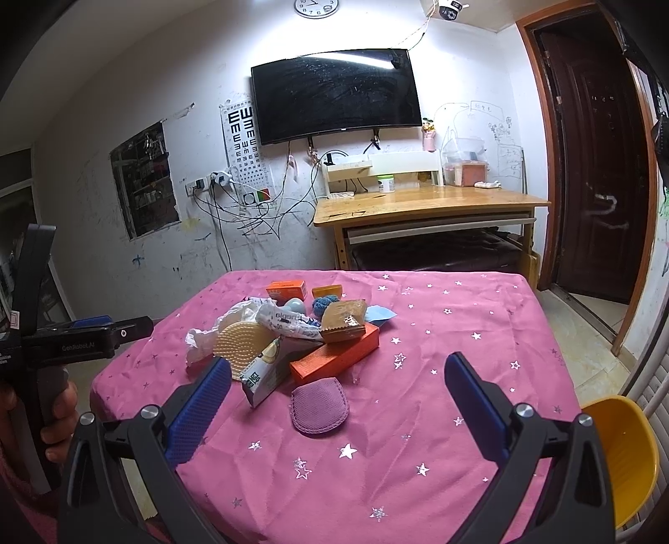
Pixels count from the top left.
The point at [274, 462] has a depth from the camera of 15 cm.
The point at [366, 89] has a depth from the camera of 117 cm.
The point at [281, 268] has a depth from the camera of 170 cm.
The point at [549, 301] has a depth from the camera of 136 cm.
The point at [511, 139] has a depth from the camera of 134 cm.
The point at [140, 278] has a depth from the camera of 169 cm.
